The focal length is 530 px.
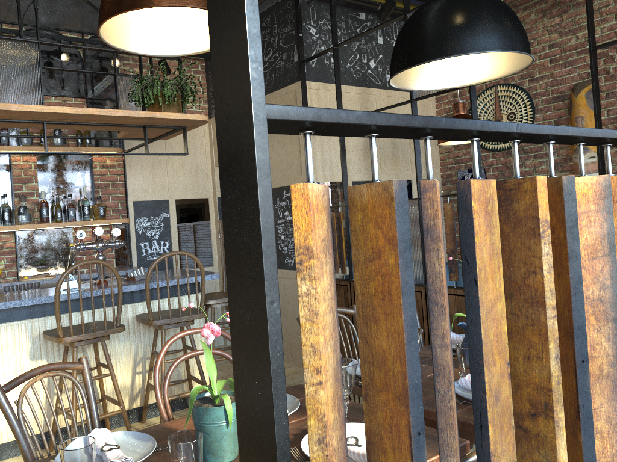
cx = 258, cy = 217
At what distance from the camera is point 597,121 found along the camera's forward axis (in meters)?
2.64

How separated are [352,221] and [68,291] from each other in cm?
291

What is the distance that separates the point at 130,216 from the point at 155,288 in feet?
5.70

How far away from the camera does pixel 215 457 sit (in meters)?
1.37

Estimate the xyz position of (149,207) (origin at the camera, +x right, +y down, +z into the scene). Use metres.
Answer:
(-1.13, -0.11, 5.53)

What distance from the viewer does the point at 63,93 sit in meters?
5.10

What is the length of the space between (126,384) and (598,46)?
343 cm

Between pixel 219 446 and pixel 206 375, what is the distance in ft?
9.11

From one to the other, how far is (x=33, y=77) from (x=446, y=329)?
371 centimetres

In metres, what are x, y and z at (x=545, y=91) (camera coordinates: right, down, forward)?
(2.48, -1.09, 4.59)

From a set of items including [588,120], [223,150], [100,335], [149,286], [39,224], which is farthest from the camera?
[39,224]

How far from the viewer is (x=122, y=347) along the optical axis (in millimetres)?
3666

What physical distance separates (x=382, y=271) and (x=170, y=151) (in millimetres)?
5396

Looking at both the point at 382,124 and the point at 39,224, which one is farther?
the point at 39,224

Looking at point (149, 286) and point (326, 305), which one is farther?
point (149, 286)

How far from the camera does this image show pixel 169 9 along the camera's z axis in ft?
5.03

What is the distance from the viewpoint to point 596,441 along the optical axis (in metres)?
0.64

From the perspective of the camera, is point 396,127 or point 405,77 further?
point 405,77

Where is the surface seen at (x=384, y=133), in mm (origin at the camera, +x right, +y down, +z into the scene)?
(110, -73, 461)

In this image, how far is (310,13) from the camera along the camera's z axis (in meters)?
4.67

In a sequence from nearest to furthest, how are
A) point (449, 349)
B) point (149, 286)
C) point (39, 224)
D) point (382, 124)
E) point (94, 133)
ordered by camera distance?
point (382, 124)
point (449, 349)
point (149, 286)
point (39, 224)
point (94, 133)

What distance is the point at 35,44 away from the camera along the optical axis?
11.9 feet

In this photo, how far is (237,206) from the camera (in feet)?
1.23
